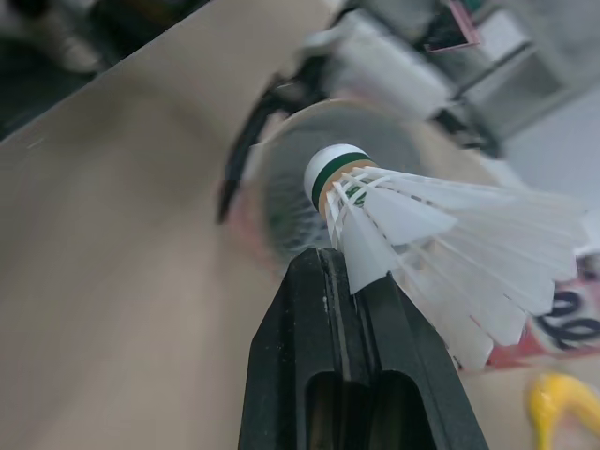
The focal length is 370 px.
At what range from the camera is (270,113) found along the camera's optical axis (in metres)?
0.197

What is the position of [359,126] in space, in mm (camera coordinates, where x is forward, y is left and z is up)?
(133, -21, 35)

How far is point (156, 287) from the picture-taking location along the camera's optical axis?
0.658 feet

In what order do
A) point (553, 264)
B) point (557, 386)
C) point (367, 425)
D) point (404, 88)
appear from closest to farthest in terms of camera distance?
point (367, 425) < point (553, 264) < point (404, 88) < point (557, 386)

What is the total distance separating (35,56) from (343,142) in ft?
3.583

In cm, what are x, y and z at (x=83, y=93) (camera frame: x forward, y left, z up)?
(23.3, 13.9, 8.3)

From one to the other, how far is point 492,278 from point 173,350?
161mm

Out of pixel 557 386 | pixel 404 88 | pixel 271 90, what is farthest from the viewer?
pixel 557 386

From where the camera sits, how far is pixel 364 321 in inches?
2.49

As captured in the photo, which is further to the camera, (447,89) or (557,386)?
(557,386)

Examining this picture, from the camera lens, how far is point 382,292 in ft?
0.218

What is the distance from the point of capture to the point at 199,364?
0.196 metres

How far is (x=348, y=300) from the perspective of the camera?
0.067 m

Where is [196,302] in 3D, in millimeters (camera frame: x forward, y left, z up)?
(211, 60, -44)

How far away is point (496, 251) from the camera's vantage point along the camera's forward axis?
0.285ft

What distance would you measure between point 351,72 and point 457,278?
3.43 inches

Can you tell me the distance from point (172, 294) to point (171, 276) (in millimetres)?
11

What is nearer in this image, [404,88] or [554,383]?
[404,88]

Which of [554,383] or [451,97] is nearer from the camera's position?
[451,97]

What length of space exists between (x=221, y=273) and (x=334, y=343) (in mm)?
178

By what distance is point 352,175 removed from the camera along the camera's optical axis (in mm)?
102

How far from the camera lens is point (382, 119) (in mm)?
135

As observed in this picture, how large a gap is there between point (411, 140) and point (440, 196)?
6.0 cm
